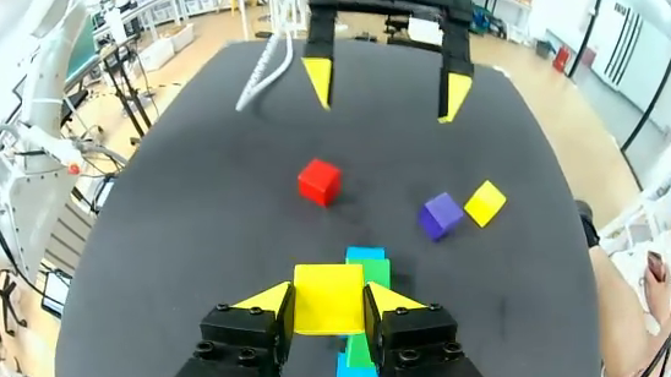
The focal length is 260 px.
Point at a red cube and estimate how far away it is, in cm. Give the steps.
Position in the image: (321, 176)
Opposite edges: (310, 198), (329, 164)
Apparent size = √((329 - 310)² + (198 - 164)²) = 39 px
Actual size ≈ 3.8 cm
Distance = focal length · actual size / apparent size = 260 · 3.8 / 39 = 25.3 cm
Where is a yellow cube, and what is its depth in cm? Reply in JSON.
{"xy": [486, 201], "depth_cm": 23.5}
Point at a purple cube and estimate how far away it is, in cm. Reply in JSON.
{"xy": [441, 213], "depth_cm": 22.7}
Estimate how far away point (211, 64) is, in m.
0.447
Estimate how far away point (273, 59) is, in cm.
44.6
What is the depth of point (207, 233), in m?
0.237
